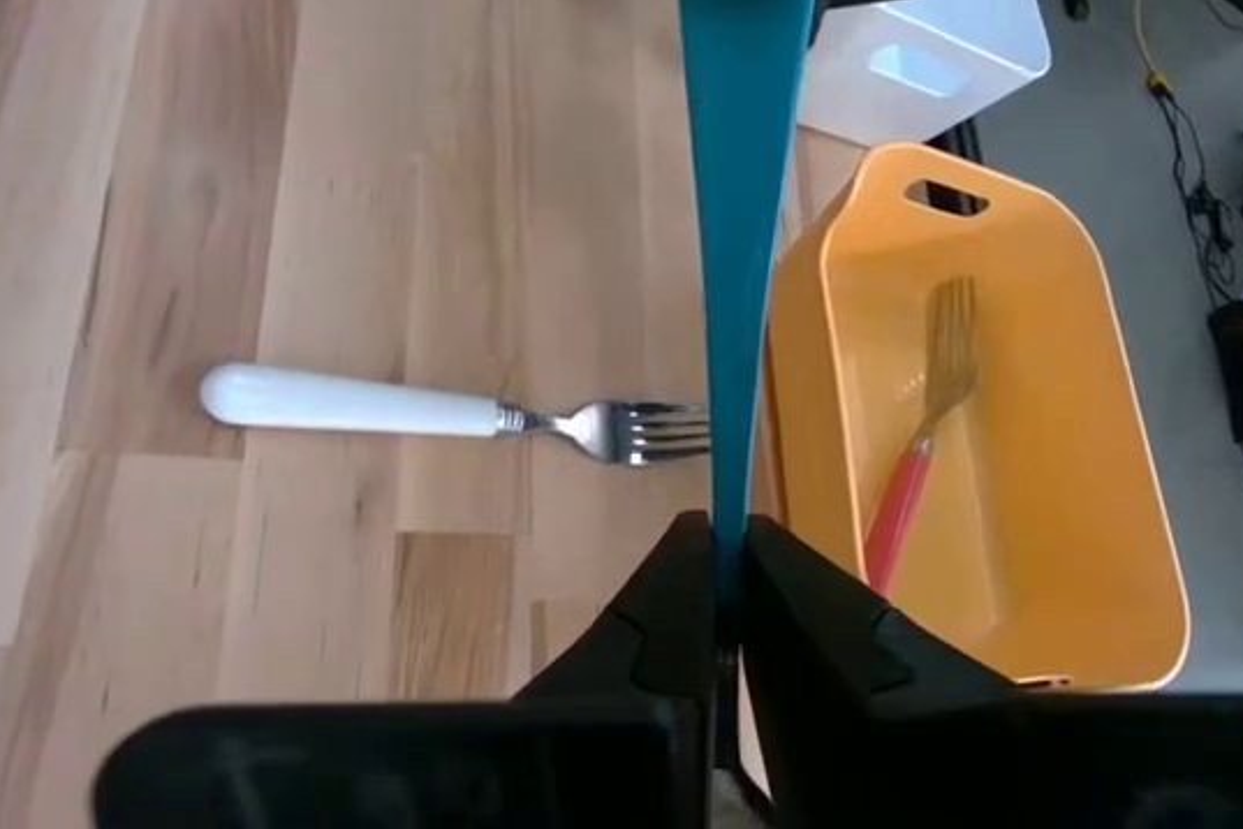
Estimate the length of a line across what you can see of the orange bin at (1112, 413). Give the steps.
Physical span: about 15.6 cm
Opposite edges: (780, 475), (1132, 387)
Span in pixels = sqrt((1132 - 780)^2 + (475 - 387)^2) = 363 px
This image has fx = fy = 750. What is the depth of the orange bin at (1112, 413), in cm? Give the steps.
Depth = focal length * physical span / span in pixels = 750 * 15.6 / 363 = 32.2 cm
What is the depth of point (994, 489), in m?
0.35
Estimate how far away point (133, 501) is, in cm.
20.0
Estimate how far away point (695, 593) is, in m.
0.08
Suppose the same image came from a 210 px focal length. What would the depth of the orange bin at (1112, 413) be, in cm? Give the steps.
Depth = focal length * physical span / span in pixels = 210 * 15.6 / 363 = 9.0 cm
